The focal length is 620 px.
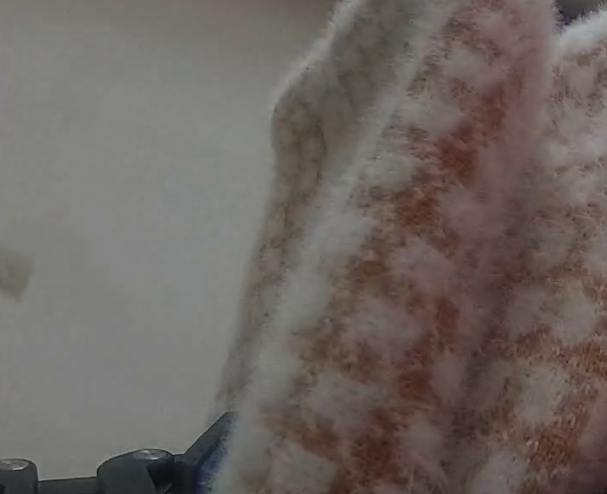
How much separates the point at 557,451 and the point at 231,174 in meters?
1.17

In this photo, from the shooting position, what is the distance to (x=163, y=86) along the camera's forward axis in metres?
1.26

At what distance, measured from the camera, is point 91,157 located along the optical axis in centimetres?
118.6

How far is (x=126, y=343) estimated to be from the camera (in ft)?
3.56

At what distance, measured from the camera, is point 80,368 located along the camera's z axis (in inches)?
41.58

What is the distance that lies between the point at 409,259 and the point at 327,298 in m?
0.01

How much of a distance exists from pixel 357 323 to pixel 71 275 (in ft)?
3.66

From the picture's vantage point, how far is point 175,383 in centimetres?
107.6

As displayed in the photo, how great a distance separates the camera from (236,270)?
1161 millimetres

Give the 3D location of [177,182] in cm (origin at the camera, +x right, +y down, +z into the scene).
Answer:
(-23.9, -12.1, 119.6)

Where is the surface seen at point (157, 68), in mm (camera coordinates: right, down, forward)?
(-306, -369, 1269)

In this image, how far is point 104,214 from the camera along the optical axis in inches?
45.46

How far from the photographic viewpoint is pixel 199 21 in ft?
4.34

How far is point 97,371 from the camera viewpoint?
106.1 cm

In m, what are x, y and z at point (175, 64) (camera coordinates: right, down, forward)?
(-0.270, -0.379, 1.278)
